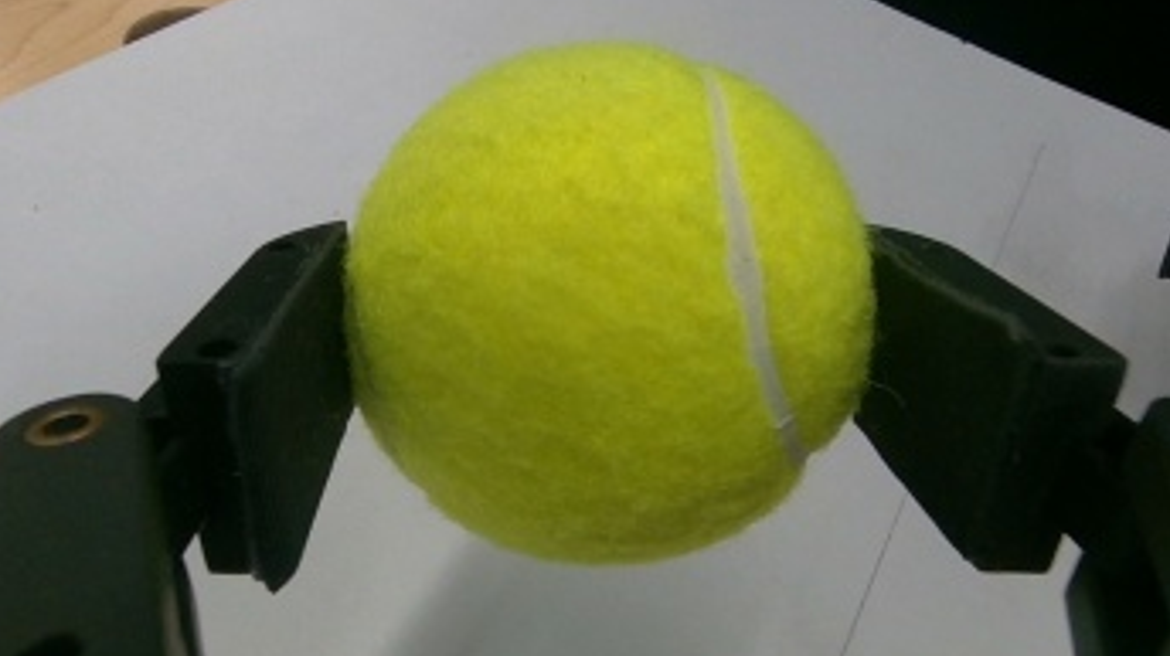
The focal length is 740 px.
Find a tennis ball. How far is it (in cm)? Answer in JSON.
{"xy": [607, 266], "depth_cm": 7.9}
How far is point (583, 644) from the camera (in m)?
0.167
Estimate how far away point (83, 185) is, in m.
0.226
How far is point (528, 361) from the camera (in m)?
0.082
